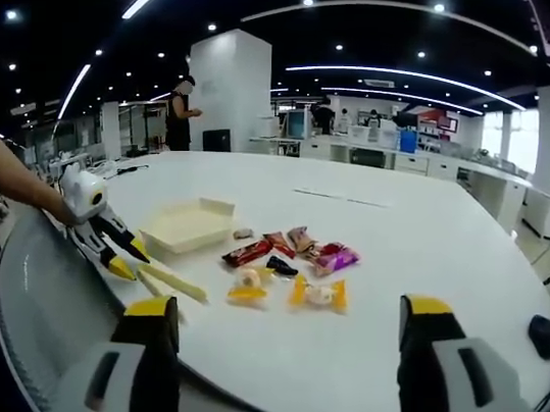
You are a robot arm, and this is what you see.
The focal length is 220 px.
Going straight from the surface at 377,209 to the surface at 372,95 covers 227.0 inches.
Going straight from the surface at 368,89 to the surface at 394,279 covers 240.1 inches.
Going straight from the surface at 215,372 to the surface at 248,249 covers 8.4 inches.
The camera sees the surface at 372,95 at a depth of 191.5 inches.
